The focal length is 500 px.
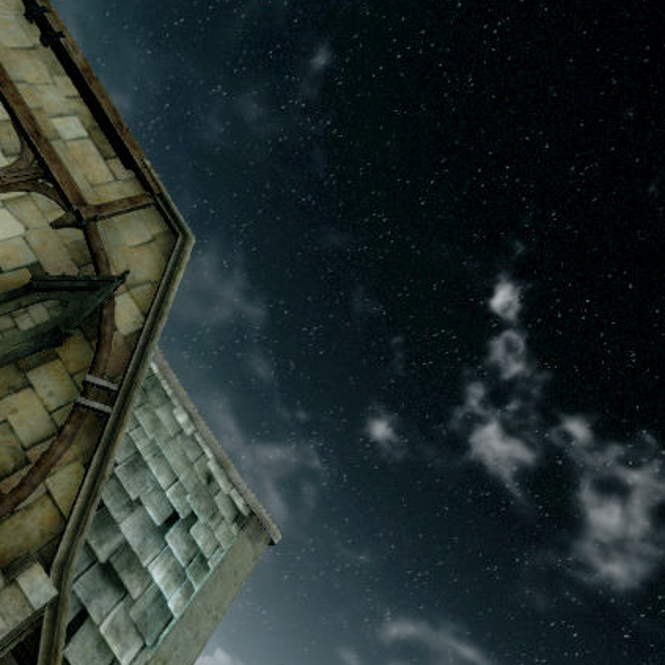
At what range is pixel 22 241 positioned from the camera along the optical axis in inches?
308

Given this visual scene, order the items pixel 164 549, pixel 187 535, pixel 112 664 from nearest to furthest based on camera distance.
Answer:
pixel 112 664 → pixel 164 549 → pixel 187 535

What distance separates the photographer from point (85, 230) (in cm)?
858

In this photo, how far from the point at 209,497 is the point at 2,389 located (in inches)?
195

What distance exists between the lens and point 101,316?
818 centimetres

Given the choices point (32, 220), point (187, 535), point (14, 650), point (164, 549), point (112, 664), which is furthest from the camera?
point (187, 535)

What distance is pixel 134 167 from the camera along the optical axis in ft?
32.5

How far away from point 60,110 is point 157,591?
30.0 feet

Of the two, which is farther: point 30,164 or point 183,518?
point 183,518

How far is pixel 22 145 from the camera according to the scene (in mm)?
8440

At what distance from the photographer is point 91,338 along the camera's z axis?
8060mm

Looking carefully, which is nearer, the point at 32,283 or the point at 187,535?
the point at 32,283

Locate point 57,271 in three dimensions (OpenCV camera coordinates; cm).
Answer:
(-485, -105, 806)

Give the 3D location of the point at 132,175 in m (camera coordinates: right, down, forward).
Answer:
(-4.29, -3.23, 9.94)

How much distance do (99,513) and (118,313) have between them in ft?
11.3

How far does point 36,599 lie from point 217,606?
3880mm

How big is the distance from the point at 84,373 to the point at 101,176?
4.10 metres

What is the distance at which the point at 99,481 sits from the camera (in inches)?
280

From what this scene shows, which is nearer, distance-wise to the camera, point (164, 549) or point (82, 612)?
point (82, 612)

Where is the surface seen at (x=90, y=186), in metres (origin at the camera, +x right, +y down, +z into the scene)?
(-4.79, -2.80, 9.13)

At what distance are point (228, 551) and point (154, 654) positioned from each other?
264cm

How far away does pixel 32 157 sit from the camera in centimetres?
848

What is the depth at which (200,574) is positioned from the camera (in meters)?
9.11
